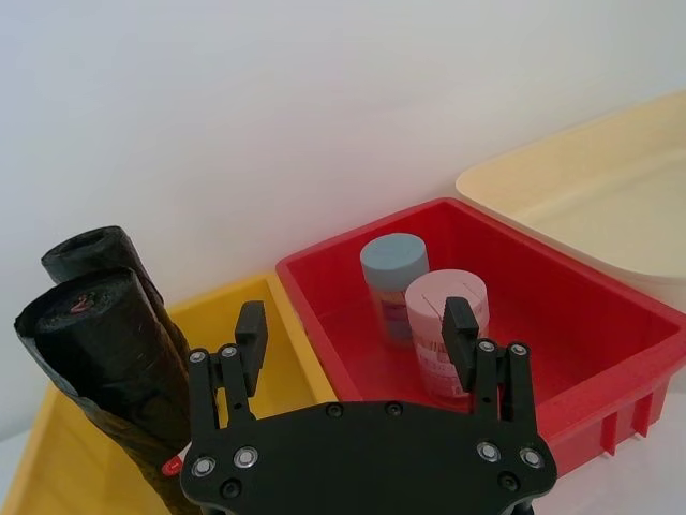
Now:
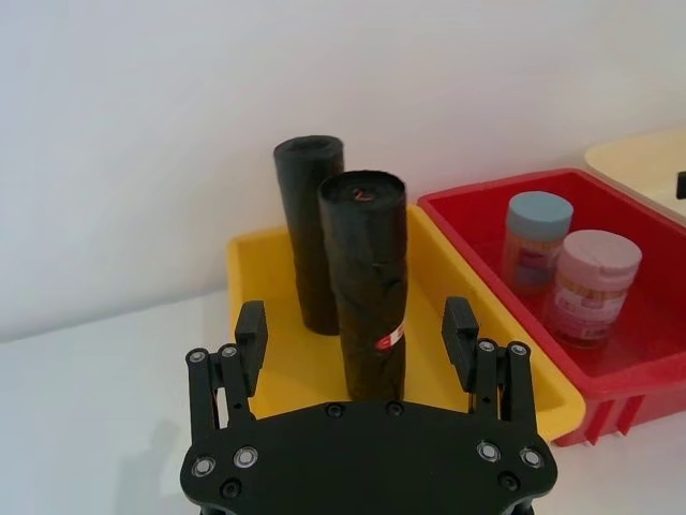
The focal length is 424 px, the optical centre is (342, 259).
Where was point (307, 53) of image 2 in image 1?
[101, 138]
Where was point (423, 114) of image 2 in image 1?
[263, 174]
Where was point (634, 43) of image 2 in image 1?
[473, 64]
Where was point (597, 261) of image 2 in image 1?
[436, 309]
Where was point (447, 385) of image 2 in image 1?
hidden
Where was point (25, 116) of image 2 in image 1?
out of view
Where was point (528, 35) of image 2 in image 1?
[356, 76]
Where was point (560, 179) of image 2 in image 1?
[431, 213]
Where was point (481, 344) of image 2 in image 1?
on the gripper
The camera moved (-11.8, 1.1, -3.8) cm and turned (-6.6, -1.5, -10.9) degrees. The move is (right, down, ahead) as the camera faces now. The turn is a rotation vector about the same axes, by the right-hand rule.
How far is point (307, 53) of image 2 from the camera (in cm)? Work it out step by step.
Same point in image 1: (101, 138)
Lens distortion: small
Without the rotation = (101, 138) rotated by (6.6, 1.5, 10.9) degrees = (137, 41)
Parallax in x = 137 - 307 = -170 px
Pixels from centre = 137 - 342 = -205 px
Depth = (focal length * move right - pixels from centre * move ahead) / parallax = (424 * (-11.8) - (-205) * (-3.8)) / (-170) = (-5003.2 - 779) / (-170) = -5782.2 / (-170) = 34.0 cm
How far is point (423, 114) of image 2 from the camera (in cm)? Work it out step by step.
Same point in image 1: (263, 174)
Lens distortion: small
Without the rotation = (263, 174) rotated by (6.6, 1.5, 10.9) degrees = (295, 110)
Parallax in x = 295 - 423 = -128 px
Pixels from centre = 295 - 342 = -47 px
Depth = (focal length * move right - pixels from centre * move ahead) / parallax = (424 * (-11.8) - (-47) * (-3.8)) / (-128) = (-5003.2 - 178.6) / (-128) = -5181.8 / (-128) = 40.5 cm
